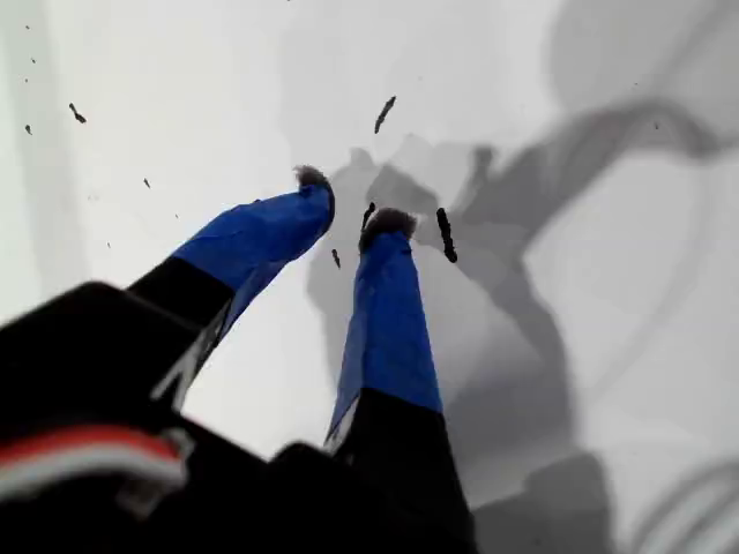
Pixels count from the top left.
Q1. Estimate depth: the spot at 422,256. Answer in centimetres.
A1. 17 cm

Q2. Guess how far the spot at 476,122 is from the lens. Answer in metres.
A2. 0.15 m

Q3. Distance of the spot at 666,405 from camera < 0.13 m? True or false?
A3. False

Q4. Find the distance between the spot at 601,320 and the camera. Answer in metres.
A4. 0.16 m

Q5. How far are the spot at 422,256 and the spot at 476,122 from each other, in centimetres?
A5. 4 cm

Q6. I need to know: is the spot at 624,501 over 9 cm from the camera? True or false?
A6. True

